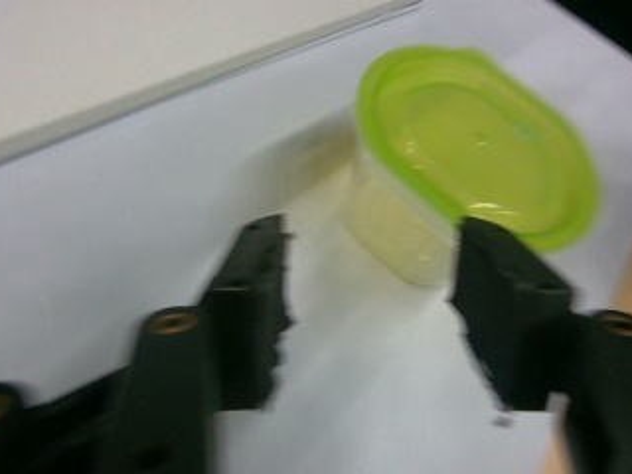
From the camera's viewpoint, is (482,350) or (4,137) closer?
(482,350)

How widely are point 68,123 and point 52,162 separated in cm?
1.8

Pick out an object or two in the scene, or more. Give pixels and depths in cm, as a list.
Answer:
- tub (476, 149): 17.2 cm

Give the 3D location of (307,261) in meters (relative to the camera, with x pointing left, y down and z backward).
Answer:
(0.004, 0.011, -0.188)

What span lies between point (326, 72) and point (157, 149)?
0.12 meters

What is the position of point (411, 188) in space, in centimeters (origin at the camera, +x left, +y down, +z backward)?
(-3.2, -1.6, -14.0)

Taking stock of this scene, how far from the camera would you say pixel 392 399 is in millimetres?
165

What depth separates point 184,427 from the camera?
0.167 feet

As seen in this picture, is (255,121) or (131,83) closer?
(131,83)

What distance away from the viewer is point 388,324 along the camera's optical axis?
0.18 m

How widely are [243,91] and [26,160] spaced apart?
109 millimetres

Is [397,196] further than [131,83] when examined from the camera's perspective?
No

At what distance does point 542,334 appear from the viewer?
7.5cm

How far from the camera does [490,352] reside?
0.09 m

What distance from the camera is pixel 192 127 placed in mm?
210

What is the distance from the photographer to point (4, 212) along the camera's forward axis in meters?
0.16

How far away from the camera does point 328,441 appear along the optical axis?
0.15m

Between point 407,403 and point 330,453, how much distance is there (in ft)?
0.12
